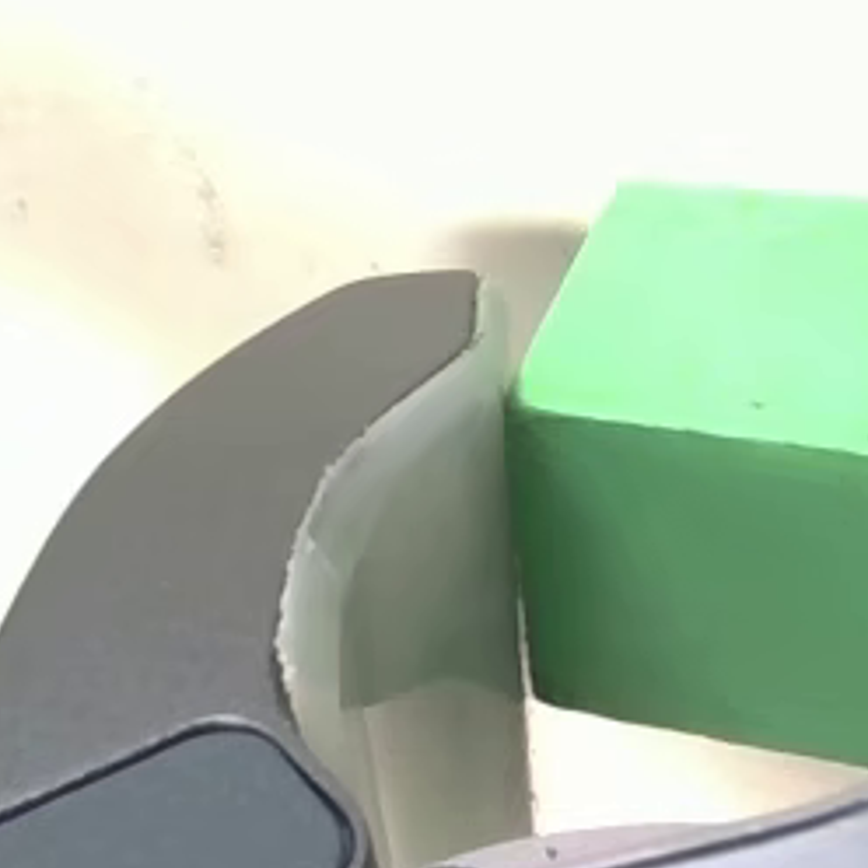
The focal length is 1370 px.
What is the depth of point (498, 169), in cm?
15.2
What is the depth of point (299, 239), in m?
0.168
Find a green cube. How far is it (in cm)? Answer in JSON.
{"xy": [757, 362], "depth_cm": 11.5}
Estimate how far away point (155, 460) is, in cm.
9.5
